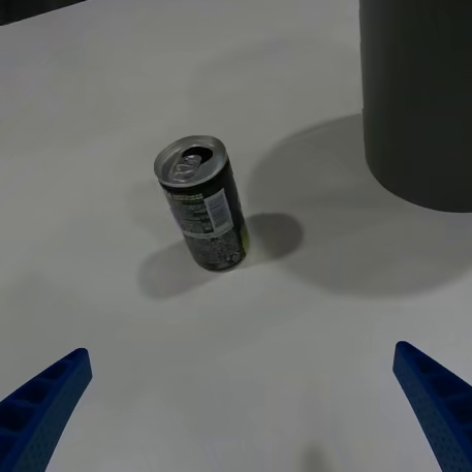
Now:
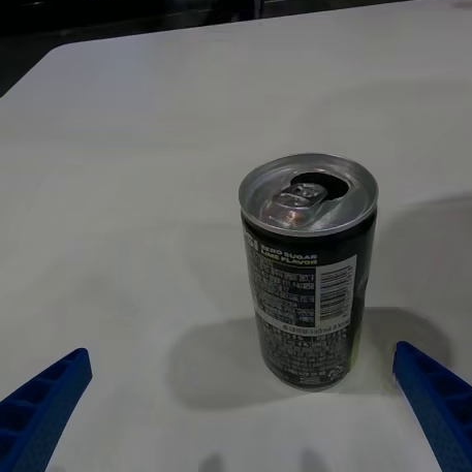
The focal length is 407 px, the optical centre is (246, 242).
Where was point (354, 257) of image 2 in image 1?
[222, 189]
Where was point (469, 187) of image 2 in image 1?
[310, 120]
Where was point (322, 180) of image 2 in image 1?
[197, 151]
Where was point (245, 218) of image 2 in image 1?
[160, 182]
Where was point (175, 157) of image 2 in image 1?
[96, 139]
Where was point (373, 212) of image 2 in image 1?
[226, 161]
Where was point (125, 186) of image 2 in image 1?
[64, 172]
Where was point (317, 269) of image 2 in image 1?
[204, 200]
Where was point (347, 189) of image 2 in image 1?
[212, 153]
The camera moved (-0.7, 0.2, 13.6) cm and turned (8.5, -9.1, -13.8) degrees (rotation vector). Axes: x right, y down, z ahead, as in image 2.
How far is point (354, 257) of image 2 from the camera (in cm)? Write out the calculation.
Match in image 1: (222, 189)
Lens distortion: small
Corrected for the turn = (222, 189) rotated by (-8.5, 9.1, 13.8) degrees = (292, 253)
Shift in x = 292 - 354 = -62 px
Pixels from centre = 292 - 246 = 46 px
Depth = (focal length * move right - pixels from centre * move ahead) / shift = (407 * (-0.7) - 46 * 13.6) / (-62) = (-284.9 - 625.6) / (-62) = -910.5 / (-62) = 14.7 cm
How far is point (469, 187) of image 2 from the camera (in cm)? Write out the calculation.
Match in image 1: (310, 120)
Lens distortion: small
Corrected for the turn = (310, 120) rotated by (-8.5, 9.1, 13.8) degrees = (396, 206)
Shift in x = 396 - 469 = -73 px
Pixels from centre = 396 - 246 = 150 px
Depth = (focal length * move right - pixels from centre * move ahead) / shift = (407 * (-0.7) - 150 * 13.6) / (-73) = (-284.9 - 2040) / (-73) = -2324.9 / (-73) = 31.8 cm
